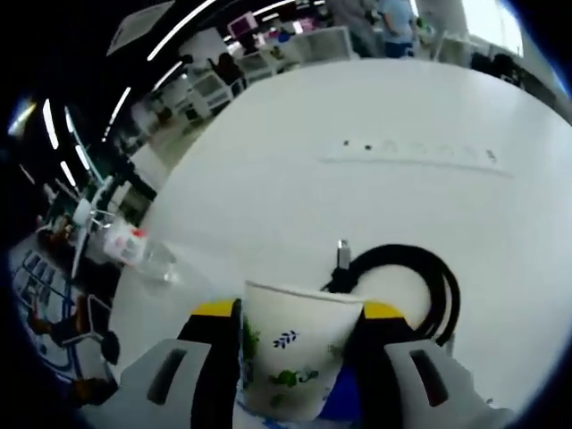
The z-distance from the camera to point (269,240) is 0.209 meters.
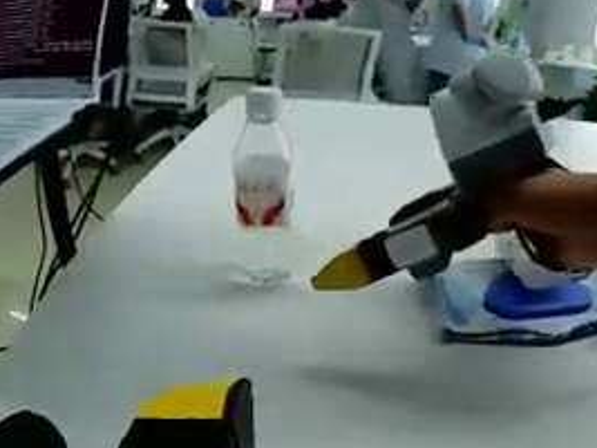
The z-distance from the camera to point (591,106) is 2.517 meters.
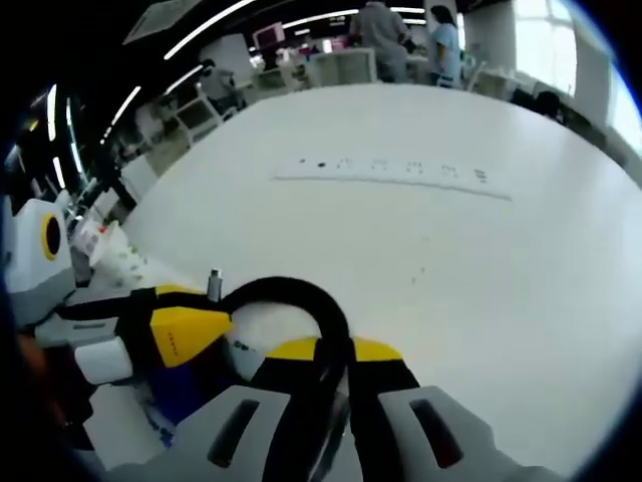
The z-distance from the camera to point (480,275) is 0.133 meters.
